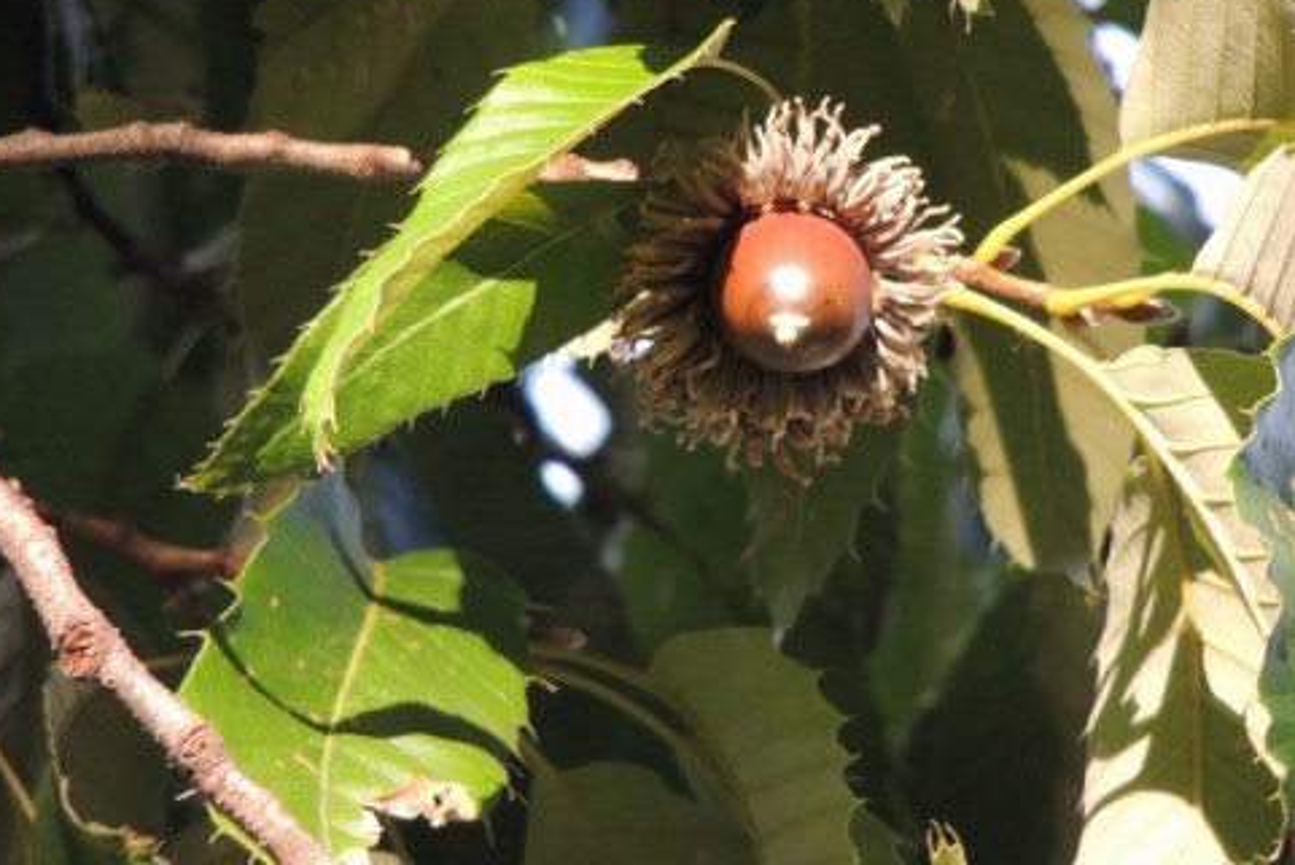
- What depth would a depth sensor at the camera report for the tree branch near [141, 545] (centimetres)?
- Close to 29.9cm.
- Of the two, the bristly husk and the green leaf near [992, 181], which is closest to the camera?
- The nearer one is the bristly husk.
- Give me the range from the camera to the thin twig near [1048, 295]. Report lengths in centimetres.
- Estimated at 28.2cm.
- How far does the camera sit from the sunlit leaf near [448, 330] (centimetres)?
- It's 26.6cm away.
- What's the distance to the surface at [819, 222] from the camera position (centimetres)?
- The camera is 27.3cm from the surface at [819, 222].
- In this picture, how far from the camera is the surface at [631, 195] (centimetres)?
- About 27.4cm.
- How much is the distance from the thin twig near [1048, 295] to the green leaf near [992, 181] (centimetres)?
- roughly 5.1cm
